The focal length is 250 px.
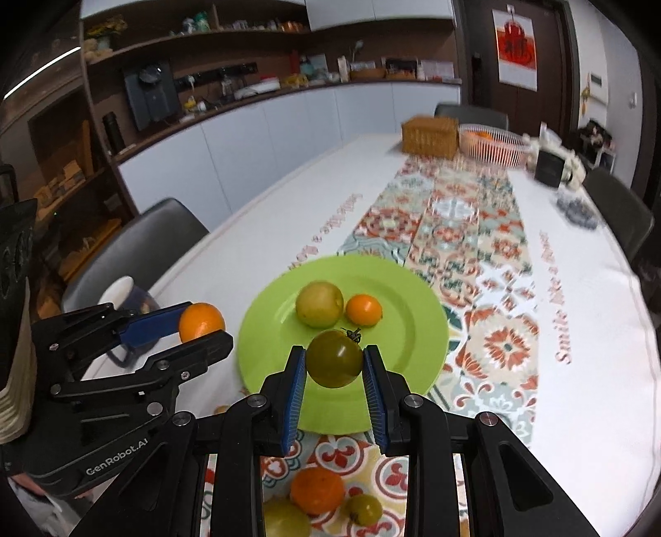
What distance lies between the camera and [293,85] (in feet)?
4.691

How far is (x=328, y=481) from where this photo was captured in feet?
0.471

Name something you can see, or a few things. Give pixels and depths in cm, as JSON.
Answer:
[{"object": "green tomato", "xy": [335, 358], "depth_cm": 10.9}]

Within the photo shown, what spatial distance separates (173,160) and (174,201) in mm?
484

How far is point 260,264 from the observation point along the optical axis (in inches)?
15.05

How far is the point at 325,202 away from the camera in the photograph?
49.9 cm

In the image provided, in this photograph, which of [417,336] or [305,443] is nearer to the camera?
[305,443]

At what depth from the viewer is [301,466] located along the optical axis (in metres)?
0.178

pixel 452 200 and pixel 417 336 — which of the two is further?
pixel 452 200

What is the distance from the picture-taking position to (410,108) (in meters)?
1.375

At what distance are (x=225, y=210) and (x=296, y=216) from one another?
75.9cm

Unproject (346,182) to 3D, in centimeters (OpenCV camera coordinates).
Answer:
(2.9, -23.7, 55.9)

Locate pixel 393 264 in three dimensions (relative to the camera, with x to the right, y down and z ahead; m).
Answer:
(0.072, -0.025, 0.308)

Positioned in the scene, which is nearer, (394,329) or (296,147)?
(394,329)

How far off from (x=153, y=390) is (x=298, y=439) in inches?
6.03

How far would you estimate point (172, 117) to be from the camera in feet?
3.040

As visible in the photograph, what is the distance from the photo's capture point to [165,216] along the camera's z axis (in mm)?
450

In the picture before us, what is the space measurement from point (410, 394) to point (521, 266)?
34.1 centimetres
